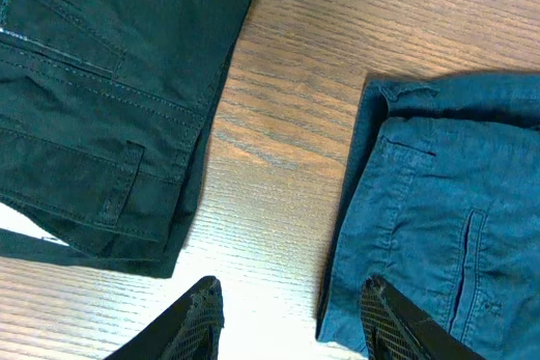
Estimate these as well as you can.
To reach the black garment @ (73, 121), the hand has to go left.
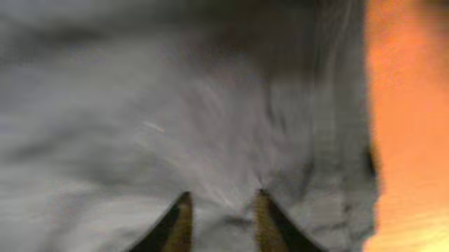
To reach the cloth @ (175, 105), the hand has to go left.
